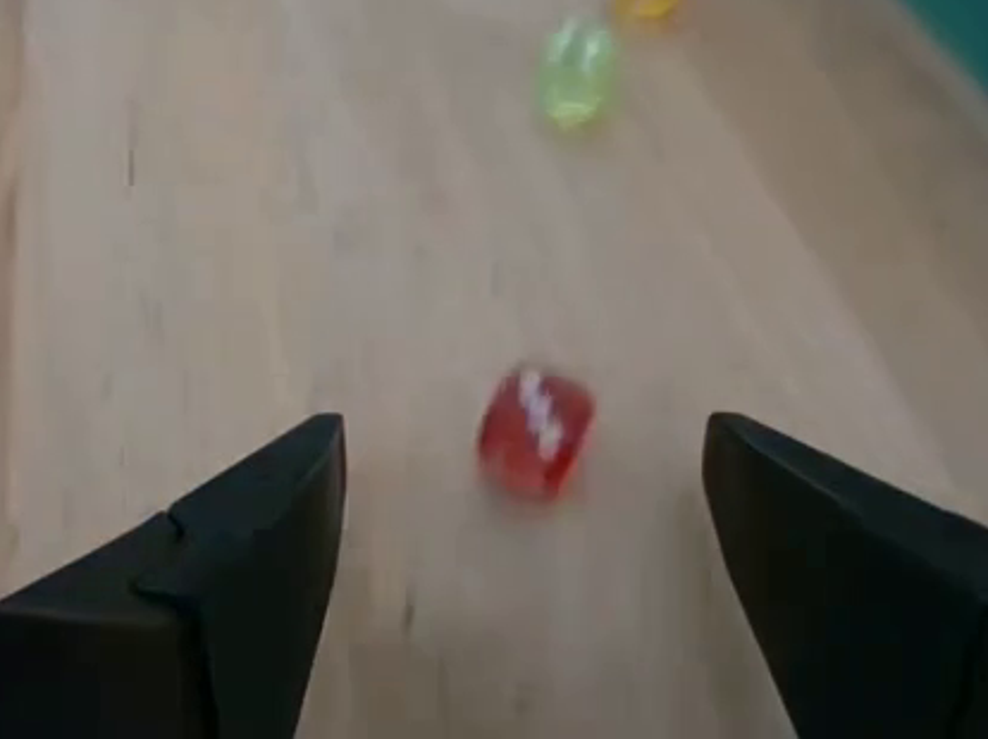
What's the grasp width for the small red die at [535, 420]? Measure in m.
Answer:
0.016 m
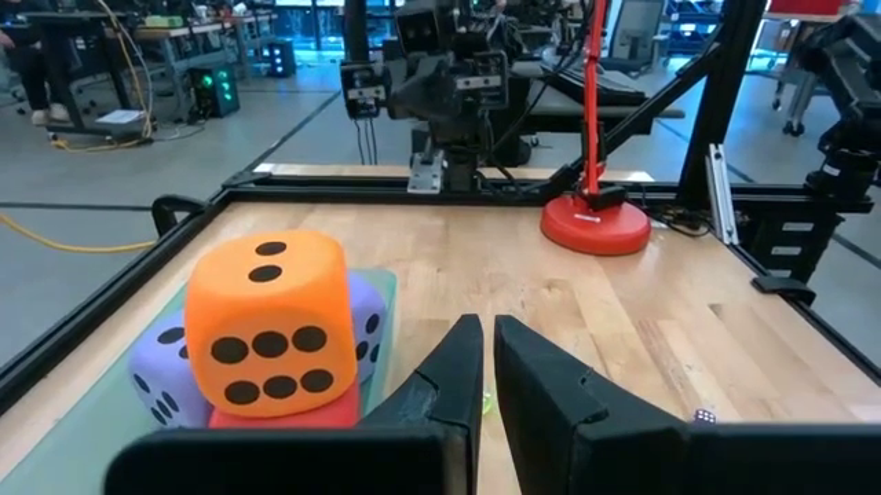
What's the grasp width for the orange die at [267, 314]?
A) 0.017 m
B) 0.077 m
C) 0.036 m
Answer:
B
